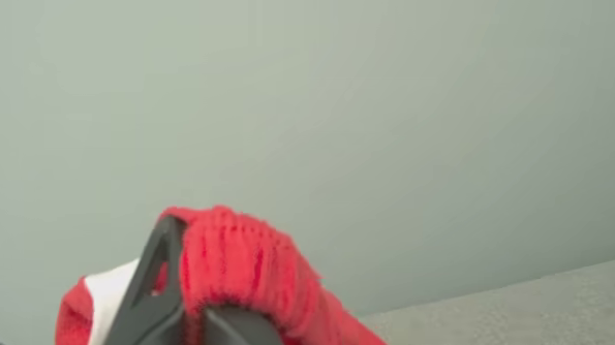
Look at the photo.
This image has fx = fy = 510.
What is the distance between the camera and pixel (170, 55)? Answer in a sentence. Pixel (170, 55) is at a depth of 0.558 m.
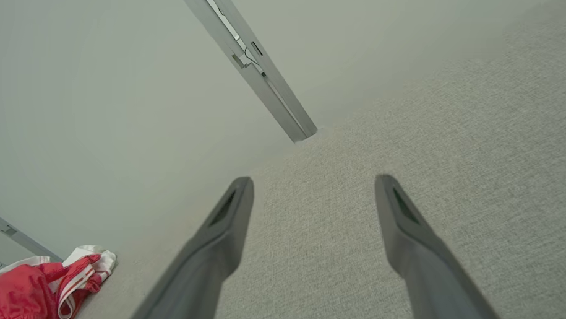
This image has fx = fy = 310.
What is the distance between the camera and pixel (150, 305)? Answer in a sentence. Pixel (150, 305) is at a depth of 0.064 m.
